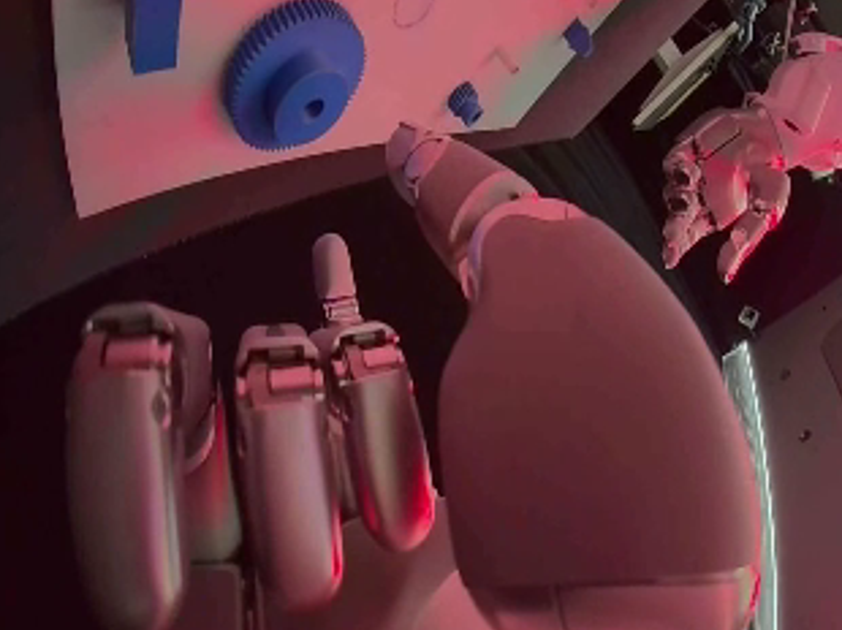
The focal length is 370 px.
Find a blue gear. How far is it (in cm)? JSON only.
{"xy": [300, 66], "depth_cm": 12.2}
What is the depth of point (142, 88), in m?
0.095
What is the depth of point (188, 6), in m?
0.087
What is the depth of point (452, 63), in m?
0.223
